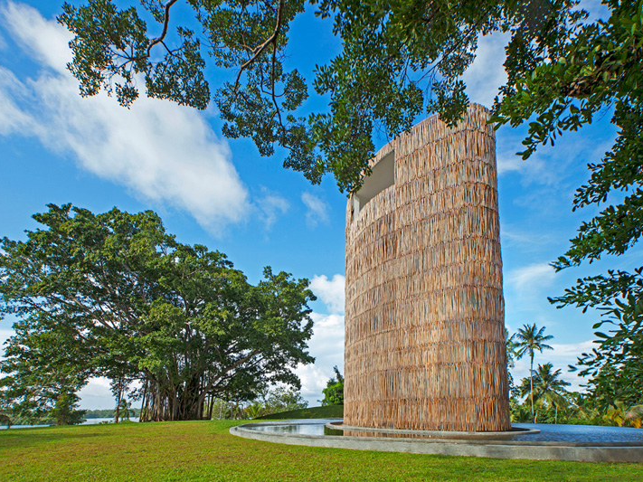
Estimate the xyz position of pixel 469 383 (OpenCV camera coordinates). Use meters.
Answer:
(3.21, 3.10, 9.11)

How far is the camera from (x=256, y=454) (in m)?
6.51

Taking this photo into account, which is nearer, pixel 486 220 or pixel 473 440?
pixel 473 440

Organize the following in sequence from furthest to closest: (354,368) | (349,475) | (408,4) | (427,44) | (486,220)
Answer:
(354,368) > (486,220) > (349,475) > (427,44) > (408,4)

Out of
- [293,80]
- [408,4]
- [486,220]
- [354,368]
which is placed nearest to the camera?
[408,4]

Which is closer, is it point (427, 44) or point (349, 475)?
point (427, 44)

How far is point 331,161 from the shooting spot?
13.8 ft

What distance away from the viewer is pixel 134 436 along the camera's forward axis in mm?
10005

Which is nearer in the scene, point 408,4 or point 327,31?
point 408,4

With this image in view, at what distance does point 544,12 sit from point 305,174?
3.86 m

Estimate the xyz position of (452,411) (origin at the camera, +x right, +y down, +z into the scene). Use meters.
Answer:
(2.84, 3.71, 9.12)

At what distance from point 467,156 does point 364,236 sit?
377cm

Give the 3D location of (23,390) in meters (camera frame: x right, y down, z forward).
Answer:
(-12.62, 6.31, 17.48)

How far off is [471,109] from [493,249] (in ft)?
11.8

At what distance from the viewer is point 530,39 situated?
3876mm

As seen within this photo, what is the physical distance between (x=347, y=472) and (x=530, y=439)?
4.47m

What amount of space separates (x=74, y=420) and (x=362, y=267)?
1813 centimetres

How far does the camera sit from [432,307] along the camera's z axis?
10.00m

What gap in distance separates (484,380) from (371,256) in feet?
14.8

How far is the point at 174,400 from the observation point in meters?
20.7

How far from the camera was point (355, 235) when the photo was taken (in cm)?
1351

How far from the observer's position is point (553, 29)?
3.70 m

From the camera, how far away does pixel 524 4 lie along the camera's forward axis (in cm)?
415
